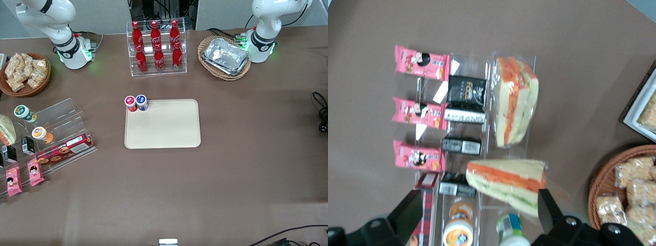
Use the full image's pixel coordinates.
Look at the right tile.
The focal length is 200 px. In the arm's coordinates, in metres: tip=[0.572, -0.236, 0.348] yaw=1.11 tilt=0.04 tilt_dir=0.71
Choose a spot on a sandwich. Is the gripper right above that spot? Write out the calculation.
Sandwich: at (507, 182)
Going straight down, the gripper lands at: (485, 124)
Gap right in the image ~ 0.033 m
Gap up in the image ~ -0.058 m
Image right, in the arm's axes = (cos(yaw), sin(yaw)) = (cos(1.11), sin(1.11)) = (0.445, 0.896)
Image up, in the arm's axes = (-sin(yaw), cos(yaw)) = (-0.896, 0.445)
Move = gap right * image right + gap up * image up = 0.033 * (0.445, 0.896) + (-0.058) * (-0.896, 0.445) = (0.067, 0.004) m
Target = tip + move = (0.572, -0.236) + (0.067, 0.004) = (0.639, -0.232) m
Distance to move = sqrt(0.067**2 + 0.004**2) = 0.067 m
Lined up (within 0.02 m)? 0.067 >= 0.02, so no
